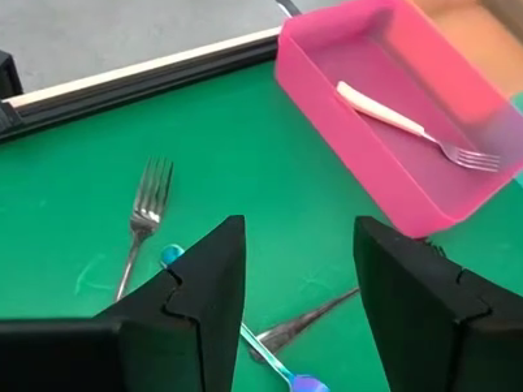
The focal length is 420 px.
How far must the jaws travel forward to reach the level of the thin dark fork near (155,184)? Reply in plain English.
Approximately 23.8 cm.

The thin dark fork near (155,184) right of the gripper?
no

